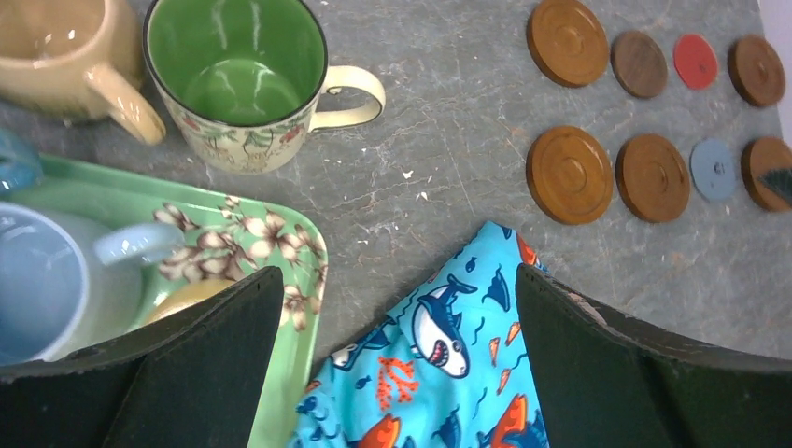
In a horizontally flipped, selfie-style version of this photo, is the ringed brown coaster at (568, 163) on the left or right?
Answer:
Left
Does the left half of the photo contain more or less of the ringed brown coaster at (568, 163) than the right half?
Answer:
Less
